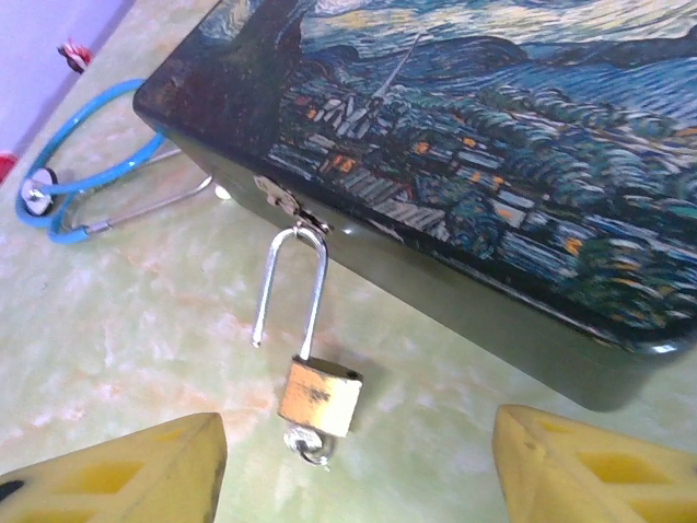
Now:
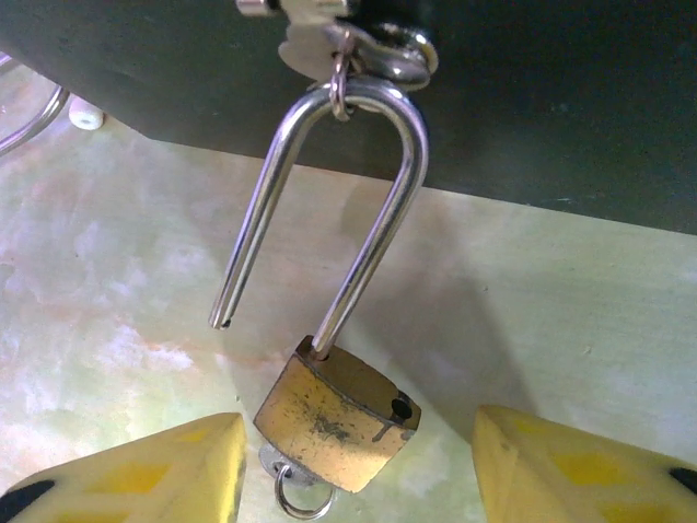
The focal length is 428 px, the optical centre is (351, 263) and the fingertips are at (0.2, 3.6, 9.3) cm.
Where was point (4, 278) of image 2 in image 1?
[151, 279]
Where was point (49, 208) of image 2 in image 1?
[188, 241]
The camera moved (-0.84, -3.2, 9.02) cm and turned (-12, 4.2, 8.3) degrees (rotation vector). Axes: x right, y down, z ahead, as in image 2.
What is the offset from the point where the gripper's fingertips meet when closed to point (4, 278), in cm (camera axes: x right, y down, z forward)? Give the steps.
Same point in image 1: (151, 279)
Lens distortion: small
Corrected for the turn = (151, 279) rotated by (12, -4.2, -8.3) degrees = (108, 220)
Shift in x = 108 − 4 = 104 px
Pixels from centre = 108 − 351 = -243 px
Depth = (focal length × move right − pixels from centre × move ahead) ÷ shift = (428 × (-0.84) − (-243) × 9.02) ÷ 104 = (-359.52 − (-2191.86)) ÷ 104 = 1832.34 ÷ 104 = 17.6 cm
Right of the camera ≈ -14.5 cm
Down from the camera ≈ 0.6 cm
From the fingertips = (right, down, depth) − fingertips = (-14.5, 0.6, 17.6) − (0.2, 3.6, 9.3) = (-14.7, -3.0, 8.3) cm
Is that point where the fingertips would close? no
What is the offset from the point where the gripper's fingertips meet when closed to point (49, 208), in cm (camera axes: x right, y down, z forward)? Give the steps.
Same point in image 1: (188, 241)
Lens distortion: small
Corrected for the turn = (188, 241) rotated by (12, -4.2, -8.3) degrees = (137, 175)
Shift in x = 137 − 49 = 88 px
Pixels from centre = 137 − 351 = -214 px
Depth = (focal length × move right − pixels from centre × move ahead) ÷ shift = (428 × (-0.84) − (-214) × 9.02) ÷ 88 = (-359.52 − (-1930.28)) ÷ 88 = 1570.76 ÷ 88 = 17.8 cm
Right of the camera = (x − centre x) × depth ÷ focal length = (49 − 351) × 17.8 ÷ 428 = -12.6 cm
Down from the camera = (y − centre y) × depth ÷ focal length = (208 − 263) × 17.8 ÷ 428 = -2.3 cm
From the fingertips = (right, down, depth) − fingertips = (-12.6, -2.3, 17.8) − (0.2, 3.6, 9.3) = (-12.8, -5.9, 8.5) cm
Is that point where the fingertips would close? no
